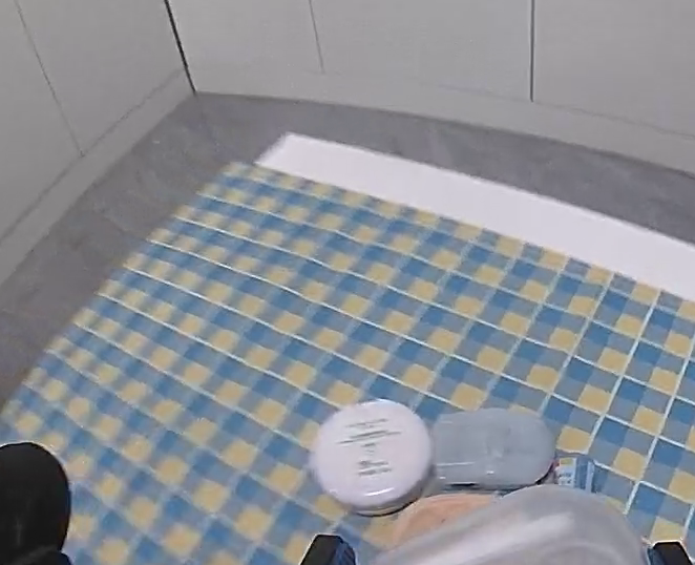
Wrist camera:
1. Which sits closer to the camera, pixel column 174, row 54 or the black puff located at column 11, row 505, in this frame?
the black puff located at column 11, row 505
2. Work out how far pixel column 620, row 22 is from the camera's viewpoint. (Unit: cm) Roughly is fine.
96 cm
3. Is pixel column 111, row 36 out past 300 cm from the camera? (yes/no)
no
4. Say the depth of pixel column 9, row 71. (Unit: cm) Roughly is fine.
115 cm
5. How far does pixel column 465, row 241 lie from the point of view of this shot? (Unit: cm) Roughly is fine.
40 cm
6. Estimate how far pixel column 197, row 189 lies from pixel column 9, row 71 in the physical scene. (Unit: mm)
496 mm
